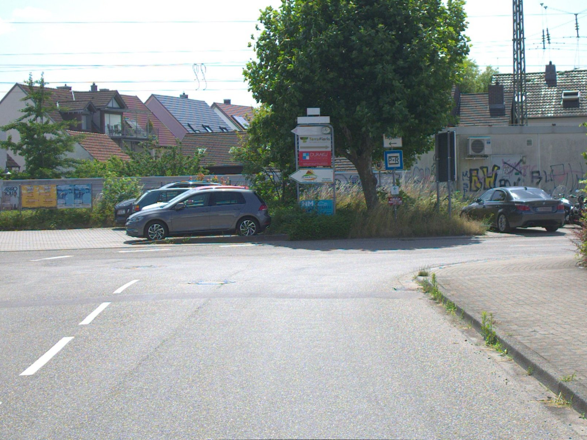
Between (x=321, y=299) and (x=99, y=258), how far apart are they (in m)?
13.1

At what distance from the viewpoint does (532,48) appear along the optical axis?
63985 millimetres

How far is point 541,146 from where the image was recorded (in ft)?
151

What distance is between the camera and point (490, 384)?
10.0 meters

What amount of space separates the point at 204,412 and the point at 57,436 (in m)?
1.11

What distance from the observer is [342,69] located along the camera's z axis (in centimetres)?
3782

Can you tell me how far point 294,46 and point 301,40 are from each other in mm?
1679

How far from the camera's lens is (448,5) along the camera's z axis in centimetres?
3928

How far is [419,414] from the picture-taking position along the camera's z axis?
8.59 meters

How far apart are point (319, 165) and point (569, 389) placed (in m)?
33.6

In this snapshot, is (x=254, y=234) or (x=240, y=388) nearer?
(x=240, y=388)

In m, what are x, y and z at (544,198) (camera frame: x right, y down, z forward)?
(7.66, -0.65, 38.27)

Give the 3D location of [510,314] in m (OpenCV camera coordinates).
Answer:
(2.50, 1.08, 14.45)

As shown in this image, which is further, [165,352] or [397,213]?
[397,213]

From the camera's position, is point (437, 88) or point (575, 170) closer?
point (437, 88)

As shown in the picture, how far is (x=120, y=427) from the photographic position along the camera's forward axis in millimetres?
8135

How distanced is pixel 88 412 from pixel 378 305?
28.2 ft

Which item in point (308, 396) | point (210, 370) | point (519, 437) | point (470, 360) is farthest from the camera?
point (470, 360)

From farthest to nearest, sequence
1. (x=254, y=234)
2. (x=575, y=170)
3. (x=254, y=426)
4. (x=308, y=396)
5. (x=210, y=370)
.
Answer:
(x=575, y=170) > (x=254, y=234) > (x=210, y=370) > (x=308, y=396) > (x=254, y=426)

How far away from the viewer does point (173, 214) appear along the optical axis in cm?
3603

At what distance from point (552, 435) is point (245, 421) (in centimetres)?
200

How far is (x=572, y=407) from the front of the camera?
877cm

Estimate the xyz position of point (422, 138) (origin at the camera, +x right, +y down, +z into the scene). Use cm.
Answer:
(392, -247, 3815)
